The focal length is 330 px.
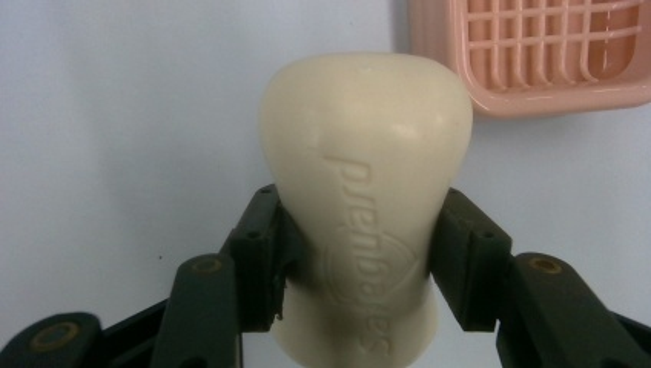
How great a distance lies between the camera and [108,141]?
132mm

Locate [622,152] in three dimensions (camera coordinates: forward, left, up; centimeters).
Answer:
(15.1, -13.5, 1.4)

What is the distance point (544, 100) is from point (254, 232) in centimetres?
10.5

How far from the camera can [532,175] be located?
150mm

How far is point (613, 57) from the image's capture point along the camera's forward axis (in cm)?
12.3

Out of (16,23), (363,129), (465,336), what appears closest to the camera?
(363,129)

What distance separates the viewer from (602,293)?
6.56 inches

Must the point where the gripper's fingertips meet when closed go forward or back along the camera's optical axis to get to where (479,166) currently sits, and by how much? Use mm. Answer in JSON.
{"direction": "forward", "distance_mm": 35}

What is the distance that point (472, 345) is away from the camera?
0.168 m

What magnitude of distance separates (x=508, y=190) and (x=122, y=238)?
17.1 cm

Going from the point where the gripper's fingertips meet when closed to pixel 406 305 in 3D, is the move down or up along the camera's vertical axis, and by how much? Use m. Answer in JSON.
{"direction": "down", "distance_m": 0.024}

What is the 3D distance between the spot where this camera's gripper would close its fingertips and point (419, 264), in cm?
3.5

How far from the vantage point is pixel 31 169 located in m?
0.132

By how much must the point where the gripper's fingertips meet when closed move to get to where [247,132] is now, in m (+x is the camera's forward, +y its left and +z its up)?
(0.024, 0.040, 0.027)

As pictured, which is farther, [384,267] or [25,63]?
[25,63]

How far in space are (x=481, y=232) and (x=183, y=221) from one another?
0.117 meters

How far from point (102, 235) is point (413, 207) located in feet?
0.435

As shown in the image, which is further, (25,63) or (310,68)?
(25,63)

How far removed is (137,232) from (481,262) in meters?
0.133

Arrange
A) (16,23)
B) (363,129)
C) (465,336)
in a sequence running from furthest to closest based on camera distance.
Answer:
(465,336) > (16,23) > (363,129)

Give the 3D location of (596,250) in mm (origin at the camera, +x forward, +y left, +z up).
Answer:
(161, -132, -33)

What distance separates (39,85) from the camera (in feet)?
0.413

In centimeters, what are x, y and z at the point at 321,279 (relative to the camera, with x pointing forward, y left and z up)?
(8.2, 0.1, -2.4)

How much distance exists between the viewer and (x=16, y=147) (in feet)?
0.427

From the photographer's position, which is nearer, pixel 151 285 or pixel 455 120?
pixel 455 120

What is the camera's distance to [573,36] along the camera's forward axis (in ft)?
0.399

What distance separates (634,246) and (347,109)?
0.586 feet
